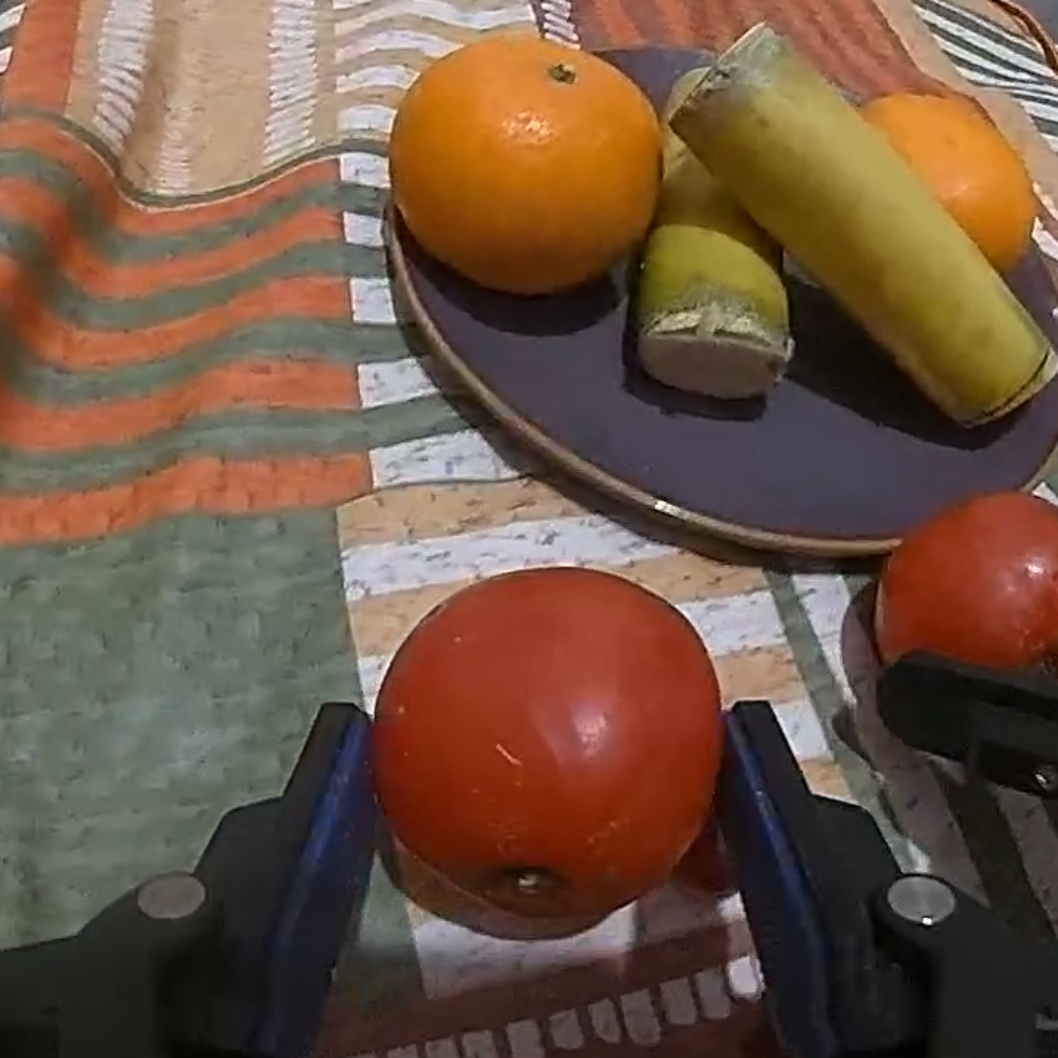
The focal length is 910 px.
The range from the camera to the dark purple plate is 20.4 centimetres.
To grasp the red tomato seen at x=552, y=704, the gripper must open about 4.4 centimetres.
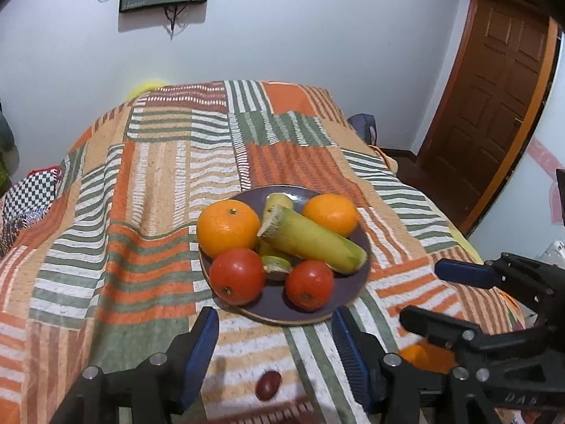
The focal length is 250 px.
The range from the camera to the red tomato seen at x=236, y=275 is 19.4 centimetres.
